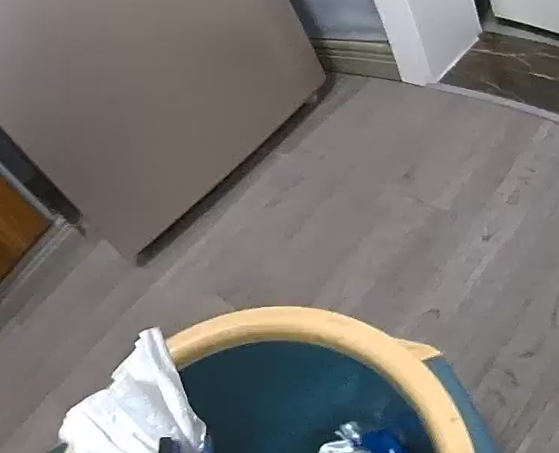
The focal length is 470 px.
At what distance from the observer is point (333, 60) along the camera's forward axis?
1.00 metres

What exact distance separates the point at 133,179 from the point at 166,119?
113mm

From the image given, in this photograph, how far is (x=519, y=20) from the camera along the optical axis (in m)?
0.93

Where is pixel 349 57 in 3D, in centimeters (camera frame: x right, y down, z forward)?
(16.1, -37.0, 96.5)

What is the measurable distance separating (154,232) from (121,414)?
706 millimetres

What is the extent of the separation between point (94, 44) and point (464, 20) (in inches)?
29.55

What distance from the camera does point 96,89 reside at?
0.65 metres

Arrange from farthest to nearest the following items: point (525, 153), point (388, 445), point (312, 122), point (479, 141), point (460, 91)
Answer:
1. point (312, 122)
2. point (460, 91)
3. point (479, 141)
4. point (525, 153)
5. point (388, 445)

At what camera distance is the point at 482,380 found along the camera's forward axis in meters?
0.46

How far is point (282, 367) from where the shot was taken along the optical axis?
29.3 centimetres

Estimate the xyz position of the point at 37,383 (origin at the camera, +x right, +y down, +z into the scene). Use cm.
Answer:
(-42.5, 26.5, 70.9)

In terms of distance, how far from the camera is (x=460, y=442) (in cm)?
18.3

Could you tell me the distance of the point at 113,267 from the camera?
0.84 m

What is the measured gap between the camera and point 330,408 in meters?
0.31

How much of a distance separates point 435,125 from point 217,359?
0.64 m

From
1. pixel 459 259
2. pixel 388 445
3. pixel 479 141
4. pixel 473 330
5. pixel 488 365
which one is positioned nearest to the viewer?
pixel 388 445

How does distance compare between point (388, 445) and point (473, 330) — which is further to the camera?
point (473, 330)

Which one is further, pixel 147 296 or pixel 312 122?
pixel 312 122

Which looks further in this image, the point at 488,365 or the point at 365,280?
the point at 365,280

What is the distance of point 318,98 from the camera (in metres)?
0.98

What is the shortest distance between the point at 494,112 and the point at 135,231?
66.3 centimetres

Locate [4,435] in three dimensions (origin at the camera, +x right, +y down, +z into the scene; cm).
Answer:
(-47.9, 35.1, 65.1)

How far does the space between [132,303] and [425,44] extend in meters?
0.72
